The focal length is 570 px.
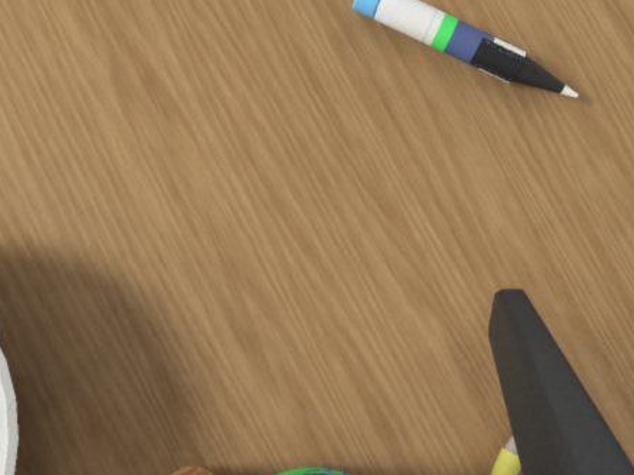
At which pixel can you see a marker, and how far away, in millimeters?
[453, 36], 241 millimeters

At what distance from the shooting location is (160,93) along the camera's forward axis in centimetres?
24.4

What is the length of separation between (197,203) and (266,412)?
3.49 inches

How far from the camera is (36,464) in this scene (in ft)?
0.71

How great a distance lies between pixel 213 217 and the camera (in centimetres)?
23.6

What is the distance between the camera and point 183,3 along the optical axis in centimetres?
25.2

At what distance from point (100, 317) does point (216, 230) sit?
56mm

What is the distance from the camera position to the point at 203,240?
0.23 meters

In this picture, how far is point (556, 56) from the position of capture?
25.7 centimetres

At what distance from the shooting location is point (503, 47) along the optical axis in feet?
0.79

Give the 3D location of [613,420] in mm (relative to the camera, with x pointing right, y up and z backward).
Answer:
(124, -76, -230)

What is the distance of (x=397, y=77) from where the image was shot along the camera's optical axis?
0.824 feet

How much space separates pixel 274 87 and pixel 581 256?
15.2 centimetres

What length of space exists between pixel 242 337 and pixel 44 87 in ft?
0.43

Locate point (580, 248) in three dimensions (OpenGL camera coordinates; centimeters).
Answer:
(11.5, -0.5, -24.2)
